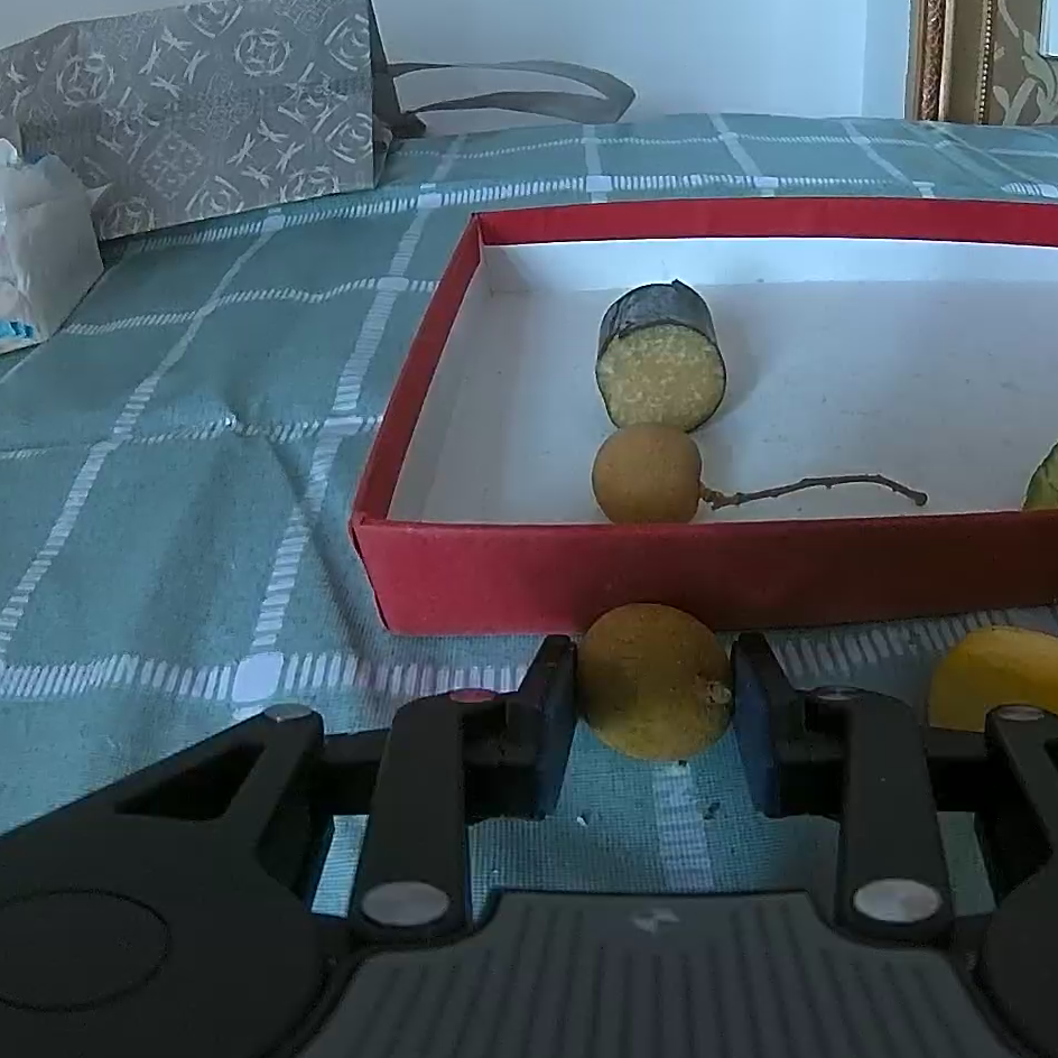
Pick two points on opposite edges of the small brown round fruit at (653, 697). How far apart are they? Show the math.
Real size ≈ 2.8 cm
Edge pixels: (653, 604), (653, 761)
Size in the image = 761 - 604 = 157 px
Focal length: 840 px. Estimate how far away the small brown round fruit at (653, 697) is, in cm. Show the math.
Distance from the camera = focal length × real size / size in the image = 840 × 2.8 / 157 = 15.0 cm
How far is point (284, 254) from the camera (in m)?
0.374
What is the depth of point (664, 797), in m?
0.150
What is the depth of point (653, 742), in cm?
13.9
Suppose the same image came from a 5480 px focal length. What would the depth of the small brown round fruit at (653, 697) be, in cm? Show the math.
Distance from the camera = focal length × real size / size in the image = 5480 × 2.8 / 157 = 97.7 cm
